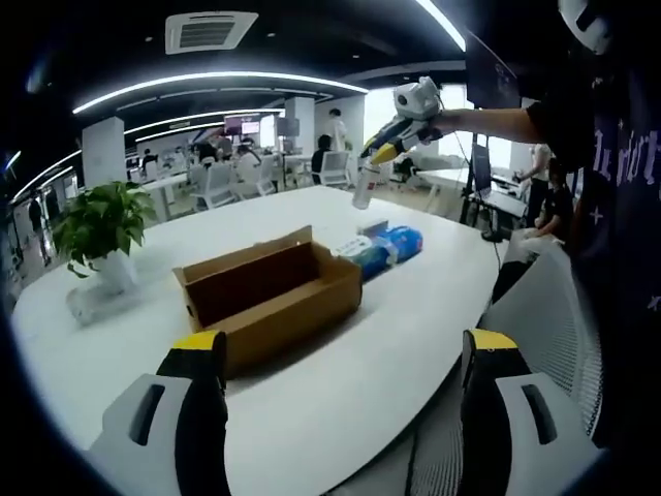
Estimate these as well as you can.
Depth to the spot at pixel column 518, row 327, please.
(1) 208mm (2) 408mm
1
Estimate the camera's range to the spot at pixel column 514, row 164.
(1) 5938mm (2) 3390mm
2
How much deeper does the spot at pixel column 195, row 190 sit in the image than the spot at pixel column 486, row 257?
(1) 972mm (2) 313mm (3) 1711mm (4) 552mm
3
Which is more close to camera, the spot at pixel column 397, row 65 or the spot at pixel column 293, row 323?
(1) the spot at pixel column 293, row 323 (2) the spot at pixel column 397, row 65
1
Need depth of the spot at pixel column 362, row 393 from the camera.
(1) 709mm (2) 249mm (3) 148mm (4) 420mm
2
